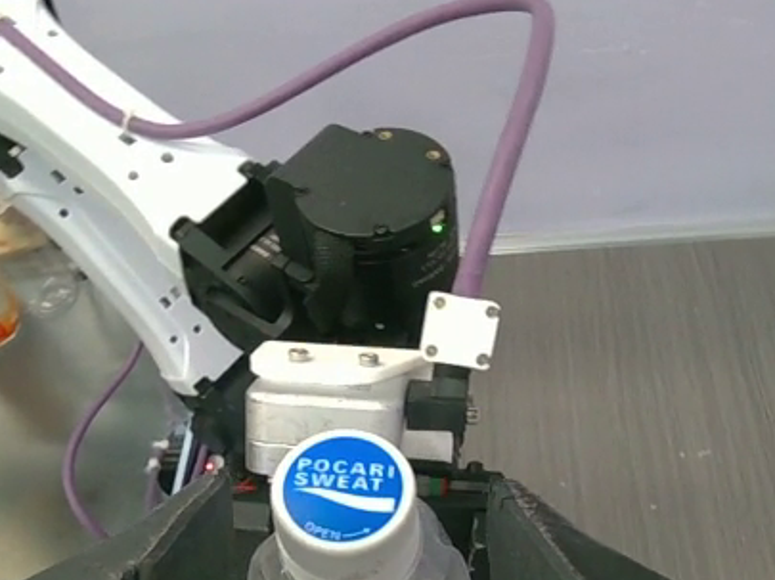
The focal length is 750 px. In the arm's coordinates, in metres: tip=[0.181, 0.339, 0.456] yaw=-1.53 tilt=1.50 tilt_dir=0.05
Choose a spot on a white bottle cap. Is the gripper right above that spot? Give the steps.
White bottle cap: at (343, 487)
Going straight down, the gripper lands at: (356, 491)
Error right in the image ~ -0.001 m
Error up in the image ~ -0.002 m
Image right, in the arm's axes = (cos(yaw), sin(yaw)) = (cos(-1.53), sin(-1.53)) = (0.041, -0.999)
Image up, in the arm's axes = (-sin(yaw), cos(yaw)) = (0.999, 0.041)
Move = error right * image right + error up * image up = -0.001 * (0.041, -0.999) + (-0.002) * (0.999, 0.041) = (-0.002, 0.001) m
Target = tip + move = (0.181, 0.339) + (-0.002, 0.001) = (0.179, 0.340) m
Distance to move = sqrt((-0.002)**2 + 0.001**2) = 0.002 m
Lined up (within 0.02 m)? 0.002 < 0.02, so yes
